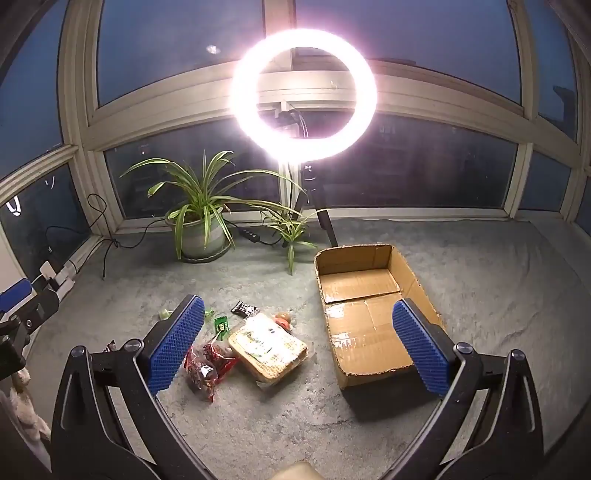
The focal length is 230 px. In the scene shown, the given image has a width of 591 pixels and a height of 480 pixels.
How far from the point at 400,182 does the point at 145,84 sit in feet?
2.68

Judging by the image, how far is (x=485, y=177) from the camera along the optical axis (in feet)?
1.92

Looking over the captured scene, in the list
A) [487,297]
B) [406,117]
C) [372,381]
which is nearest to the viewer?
[372,381]

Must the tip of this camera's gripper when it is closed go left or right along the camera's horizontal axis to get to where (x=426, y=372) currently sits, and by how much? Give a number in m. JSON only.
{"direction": "right", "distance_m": 0.052}

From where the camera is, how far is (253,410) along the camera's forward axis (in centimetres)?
24.2

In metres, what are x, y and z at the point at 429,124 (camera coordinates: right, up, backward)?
(0.381, 0.314, -0.518)

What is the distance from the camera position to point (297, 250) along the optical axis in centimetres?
54.9

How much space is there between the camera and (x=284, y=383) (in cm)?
27.9

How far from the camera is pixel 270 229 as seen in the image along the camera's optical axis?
2.069ft

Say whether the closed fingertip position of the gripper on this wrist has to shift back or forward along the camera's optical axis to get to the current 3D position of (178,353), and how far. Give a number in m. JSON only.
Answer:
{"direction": "back", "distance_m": 0.050}

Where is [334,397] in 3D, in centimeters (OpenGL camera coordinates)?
(5.2, -22.8, -25.5)

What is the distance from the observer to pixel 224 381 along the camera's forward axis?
278mm

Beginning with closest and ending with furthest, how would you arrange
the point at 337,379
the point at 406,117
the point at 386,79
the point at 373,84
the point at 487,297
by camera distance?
1. the point at 337,379
2. the point at 373,84
3. the point at 487,297
4. the point at 386,79
5. the point at 406,117

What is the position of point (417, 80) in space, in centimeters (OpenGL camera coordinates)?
(30.0, 38.1, -41.1)

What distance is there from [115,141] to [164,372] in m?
0.76

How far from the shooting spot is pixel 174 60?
1.350ft

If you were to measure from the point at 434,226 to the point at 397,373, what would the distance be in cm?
50.4

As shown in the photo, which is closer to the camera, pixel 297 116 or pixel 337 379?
pixel 337 379

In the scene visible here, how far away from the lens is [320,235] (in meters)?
0.60

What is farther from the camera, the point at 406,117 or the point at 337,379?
the point at 406,117

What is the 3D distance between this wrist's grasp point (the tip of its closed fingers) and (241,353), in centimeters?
23.1

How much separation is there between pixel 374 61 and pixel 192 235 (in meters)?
0.62

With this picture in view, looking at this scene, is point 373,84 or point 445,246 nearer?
point 373,84

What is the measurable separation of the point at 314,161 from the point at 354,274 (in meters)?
0.25

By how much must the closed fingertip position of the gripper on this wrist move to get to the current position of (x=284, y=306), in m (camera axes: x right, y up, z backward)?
(-0.023, -0.098, -0.276)

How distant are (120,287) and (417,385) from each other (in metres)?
0.66

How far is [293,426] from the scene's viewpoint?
22.0cm
